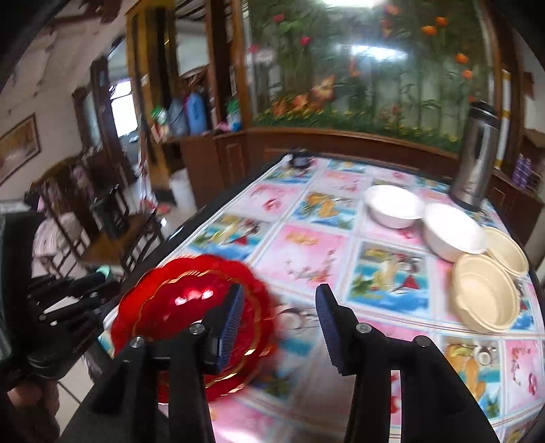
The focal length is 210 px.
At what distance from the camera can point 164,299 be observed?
24.5 cm

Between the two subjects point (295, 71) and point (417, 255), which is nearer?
point (417, 255)

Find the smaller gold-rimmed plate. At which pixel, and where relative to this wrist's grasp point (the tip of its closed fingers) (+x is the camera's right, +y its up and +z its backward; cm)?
(191, 293), offset (-11.8, -4.3, -12.9)

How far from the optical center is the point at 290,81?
1139 mm

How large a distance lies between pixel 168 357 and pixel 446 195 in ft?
2.277

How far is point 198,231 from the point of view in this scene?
401 millimetres

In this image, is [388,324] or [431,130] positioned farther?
[431,130]

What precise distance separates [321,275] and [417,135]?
4.210ft

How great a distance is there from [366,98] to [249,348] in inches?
55.70

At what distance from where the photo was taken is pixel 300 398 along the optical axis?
0.531 ft

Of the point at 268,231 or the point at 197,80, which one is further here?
the point at 197,80

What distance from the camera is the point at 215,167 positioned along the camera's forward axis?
1.528 meters

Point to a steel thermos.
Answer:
(473, 160)

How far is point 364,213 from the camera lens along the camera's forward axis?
1.350 ft

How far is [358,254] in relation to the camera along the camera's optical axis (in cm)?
32.0

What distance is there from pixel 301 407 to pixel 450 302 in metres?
0.251

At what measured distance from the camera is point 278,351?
209mm

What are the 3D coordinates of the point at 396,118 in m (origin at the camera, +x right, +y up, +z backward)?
(0.752, 0.734, -1.020)

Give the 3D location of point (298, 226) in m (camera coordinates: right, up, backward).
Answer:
(0.039, 0.016, -0.391)
